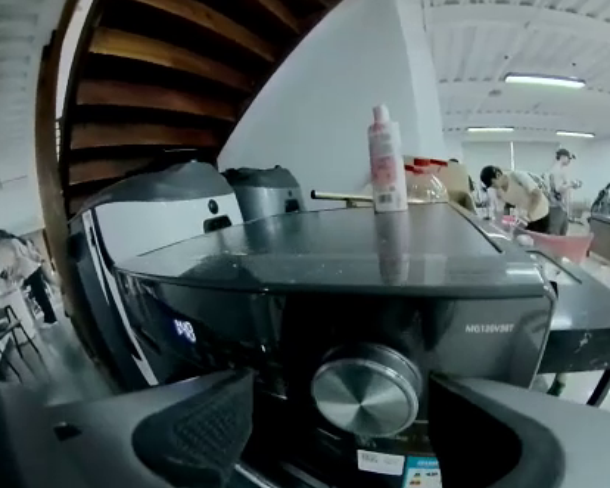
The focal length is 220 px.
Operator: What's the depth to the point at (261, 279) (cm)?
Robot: 16 cm.
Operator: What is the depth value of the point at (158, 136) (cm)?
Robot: 139 cm.
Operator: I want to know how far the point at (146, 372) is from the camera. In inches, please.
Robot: 27 in.
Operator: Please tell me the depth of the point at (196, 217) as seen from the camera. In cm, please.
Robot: 71 cm.
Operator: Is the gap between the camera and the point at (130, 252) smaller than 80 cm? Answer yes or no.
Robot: Yes.
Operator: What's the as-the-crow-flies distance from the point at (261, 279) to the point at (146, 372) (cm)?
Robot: 90 cm.
